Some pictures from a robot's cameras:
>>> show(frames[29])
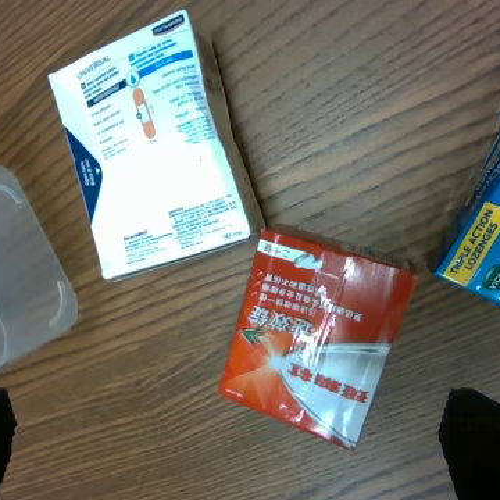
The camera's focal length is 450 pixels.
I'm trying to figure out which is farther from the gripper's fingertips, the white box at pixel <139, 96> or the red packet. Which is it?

the white box

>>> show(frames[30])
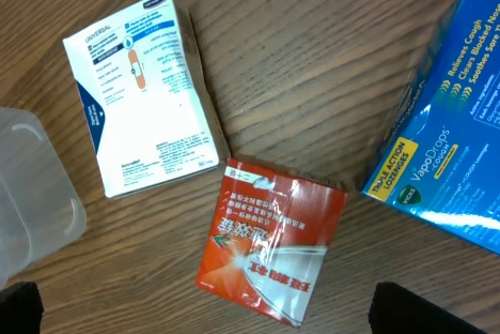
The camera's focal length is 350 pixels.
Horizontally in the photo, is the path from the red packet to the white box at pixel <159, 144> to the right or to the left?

left

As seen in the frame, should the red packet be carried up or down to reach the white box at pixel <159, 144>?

up

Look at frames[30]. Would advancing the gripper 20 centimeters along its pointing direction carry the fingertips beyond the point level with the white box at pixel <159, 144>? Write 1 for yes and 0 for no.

1

